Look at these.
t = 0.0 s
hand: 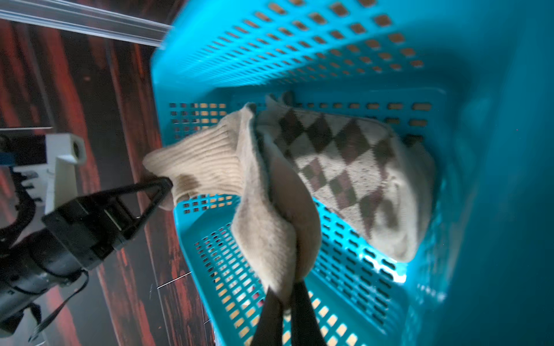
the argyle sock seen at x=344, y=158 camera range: 0.139 meters
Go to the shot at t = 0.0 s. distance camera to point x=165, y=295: 0.600 meters
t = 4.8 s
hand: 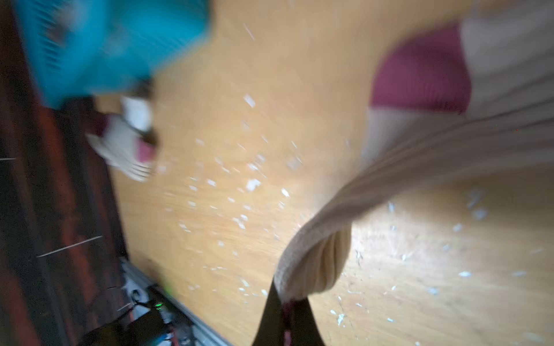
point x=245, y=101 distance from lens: 0.197 meters
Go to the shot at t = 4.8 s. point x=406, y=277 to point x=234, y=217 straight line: 0.176 meters
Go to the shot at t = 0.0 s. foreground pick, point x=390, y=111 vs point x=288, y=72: point x=390, y=111
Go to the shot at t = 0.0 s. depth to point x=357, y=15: 0.075 meters
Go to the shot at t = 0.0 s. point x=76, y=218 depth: 0.187 meters
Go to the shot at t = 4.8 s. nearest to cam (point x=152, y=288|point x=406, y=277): point x=406, y=277
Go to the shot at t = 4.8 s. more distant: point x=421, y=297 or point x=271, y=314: point x=421, y=297
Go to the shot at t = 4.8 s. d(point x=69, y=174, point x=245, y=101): 0.608 meters
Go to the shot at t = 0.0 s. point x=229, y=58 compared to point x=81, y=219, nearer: point x=229, y=58
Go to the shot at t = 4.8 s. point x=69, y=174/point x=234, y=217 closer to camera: point x=234, y=217
